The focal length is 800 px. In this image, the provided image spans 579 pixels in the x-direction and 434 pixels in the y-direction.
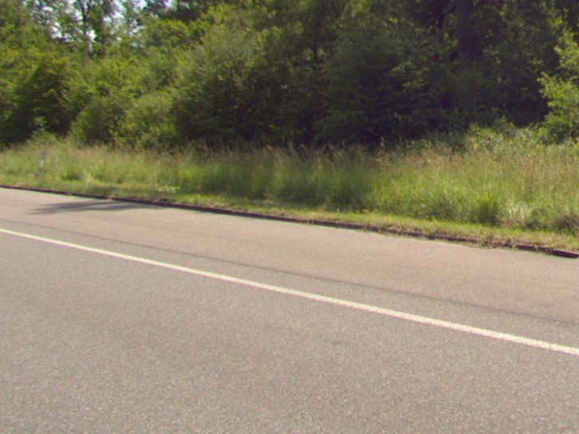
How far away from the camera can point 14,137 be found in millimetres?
43583

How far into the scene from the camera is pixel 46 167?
31.1m

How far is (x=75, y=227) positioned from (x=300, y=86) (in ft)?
41.9

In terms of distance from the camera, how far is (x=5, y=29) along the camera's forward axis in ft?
167

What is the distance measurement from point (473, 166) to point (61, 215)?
25.9 ft

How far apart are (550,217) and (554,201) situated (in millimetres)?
602

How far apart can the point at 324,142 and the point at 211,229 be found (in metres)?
11.0

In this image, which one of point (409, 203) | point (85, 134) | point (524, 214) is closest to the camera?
point (524, 214)

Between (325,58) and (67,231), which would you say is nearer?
(67,231)

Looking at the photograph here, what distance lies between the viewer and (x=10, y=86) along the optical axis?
45.8 metres

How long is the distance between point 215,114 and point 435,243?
19554 millimetres

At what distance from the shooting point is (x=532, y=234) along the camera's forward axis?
35.2 feet

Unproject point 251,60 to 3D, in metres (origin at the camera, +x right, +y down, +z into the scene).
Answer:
(-1.25, -5.17, 27.68)

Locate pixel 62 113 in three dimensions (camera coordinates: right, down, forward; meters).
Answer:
(-11.41, -5.35, 44.39)

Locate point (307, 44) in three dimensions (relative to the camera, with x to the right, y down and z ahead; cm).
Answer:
(60, -552, 2644)

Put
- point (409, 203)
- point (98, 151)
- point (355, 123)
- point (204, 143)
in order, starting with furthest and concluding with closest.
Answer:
point (98, 151) > point (204, 143) > point (355, 123) > point (409, 203)

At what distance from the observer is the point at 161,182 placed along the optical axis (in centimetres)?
2498

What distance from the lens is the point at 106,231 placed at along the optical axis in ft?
44.4

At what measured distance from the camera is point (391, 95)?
2359 centimetres

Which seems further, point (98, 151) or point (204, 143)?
point (98, 151)

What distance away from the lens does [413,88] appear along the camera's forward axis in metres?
22.9

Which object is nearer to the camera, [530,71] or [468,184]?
[468,184]

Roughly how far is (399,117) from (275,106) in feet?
16.5
